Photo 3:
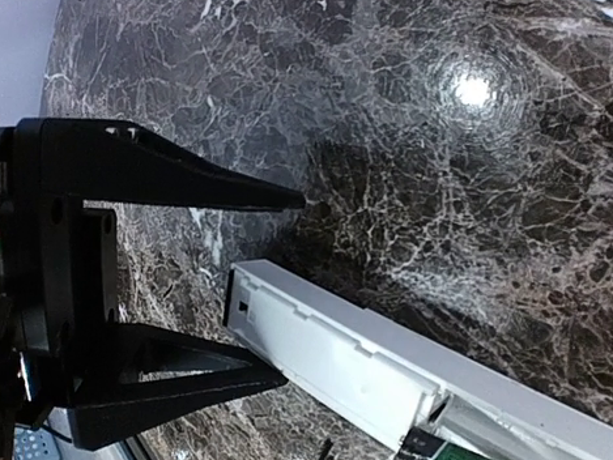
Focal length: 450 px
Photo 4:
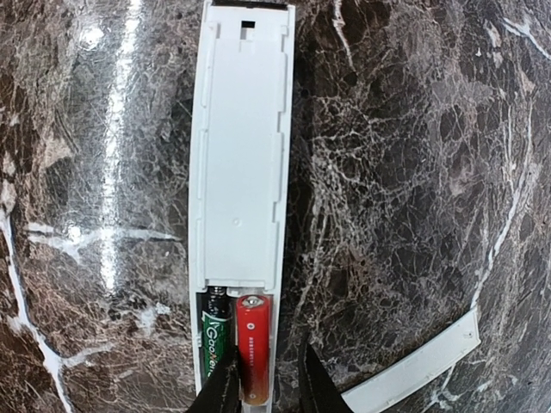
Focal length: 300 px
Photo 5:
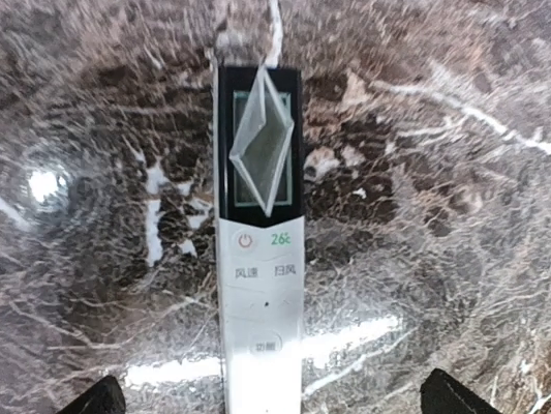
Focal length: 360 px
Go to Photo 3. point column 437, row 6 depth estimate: 12.5 cm.
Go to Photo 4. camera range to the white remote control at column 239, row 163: 8.3 cm.
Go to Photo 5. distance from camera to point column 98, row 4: 11.7 cm.
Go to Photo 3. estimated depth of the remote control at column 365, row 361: 12.2 cm.
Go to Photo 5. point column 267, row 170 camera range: 11.4 cm.
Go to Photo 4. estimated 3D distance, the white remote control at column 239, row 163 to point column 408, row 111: 7.8 cm.
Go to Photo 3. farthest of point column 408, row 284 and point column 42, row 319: Point column 408, row 284.
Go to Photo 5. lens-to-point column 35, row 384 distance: 12.1 cm.
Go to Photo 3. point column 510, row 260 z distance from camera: 11.5 cm.
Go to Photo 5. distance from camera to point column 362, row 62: 14.7 cm.
